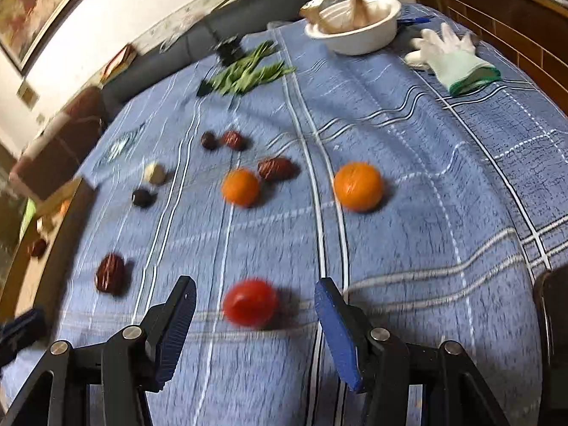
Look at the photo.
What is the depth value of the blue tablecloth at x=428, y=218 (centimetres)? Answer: 13.2 centimetres from the camera.
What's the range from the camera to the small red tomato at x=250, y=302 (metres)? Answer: It's about 0.131 metres away.
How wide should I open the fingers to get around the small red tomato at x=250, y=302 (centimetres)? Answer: I'd say 3.1 centimetres.
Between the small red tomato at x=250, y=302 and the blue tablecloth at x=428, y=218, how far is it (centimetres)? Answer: Roughly 11.5 centimetres in a straight line.
